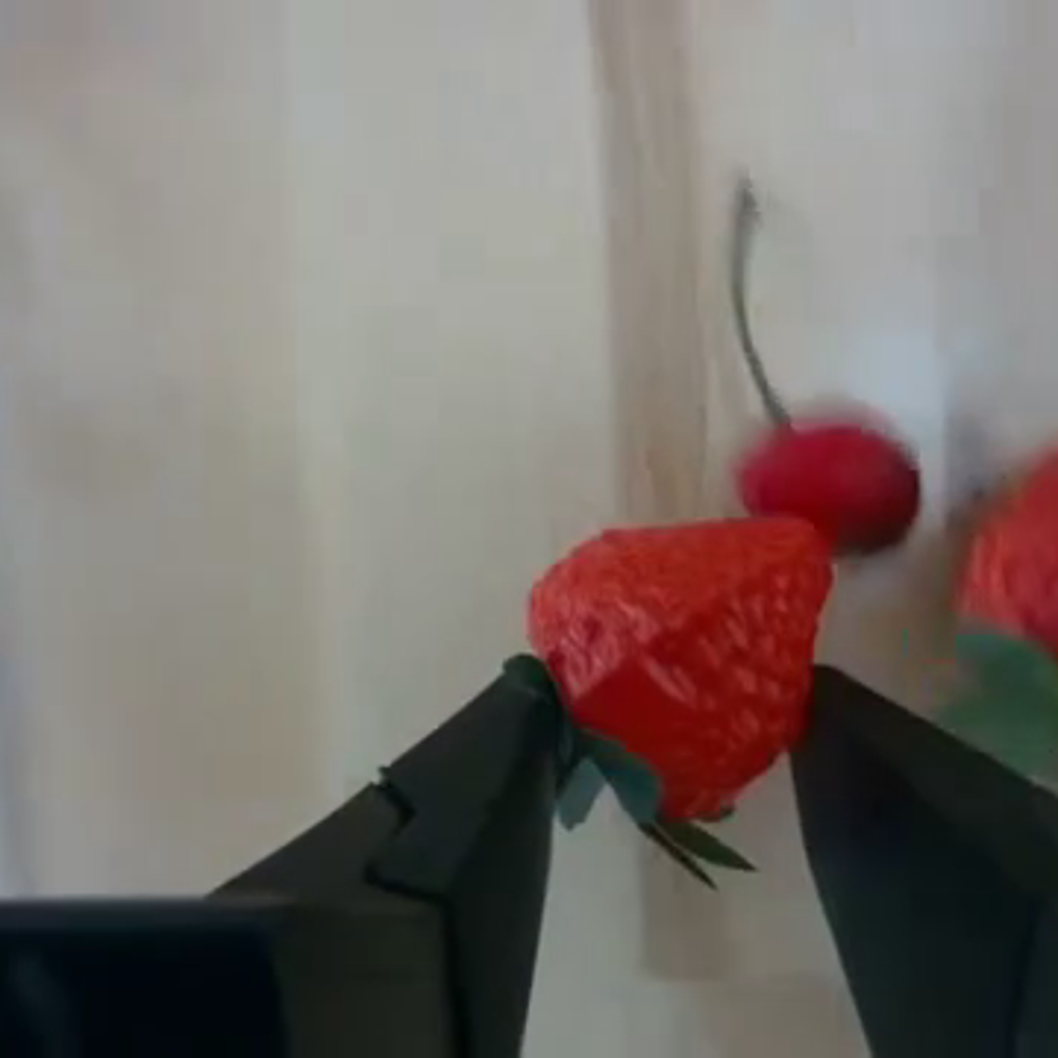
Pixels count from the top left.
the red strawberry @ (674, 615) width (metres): 0.032
